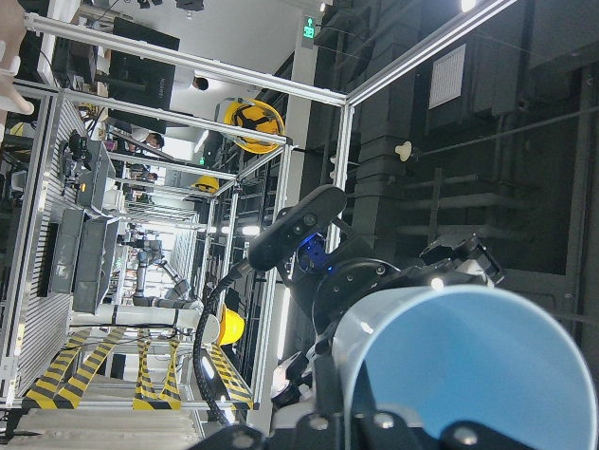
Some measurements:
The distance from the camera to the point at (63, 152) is 1.78 meters.
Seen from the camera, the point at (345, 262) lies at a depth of 0.30 meters.
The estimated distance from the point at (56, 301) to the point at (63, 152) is 0.76 meters.
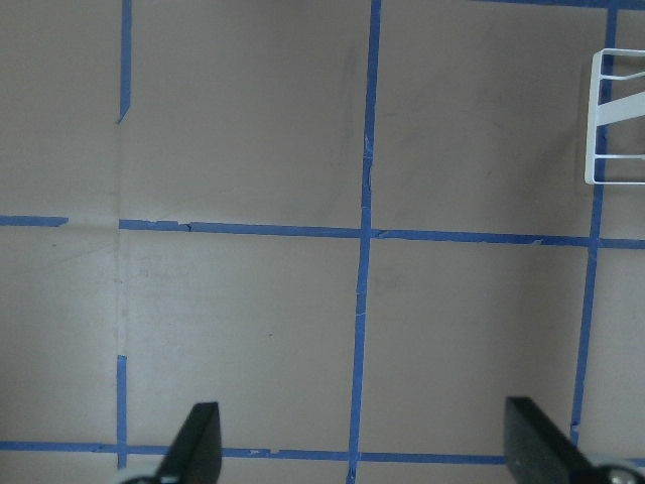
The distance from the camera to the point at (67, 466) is 0.50 meters.
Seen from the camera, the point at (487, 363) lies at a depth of 0.49 meters.
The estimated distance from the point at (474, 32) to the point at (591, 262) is 0.26 meters.
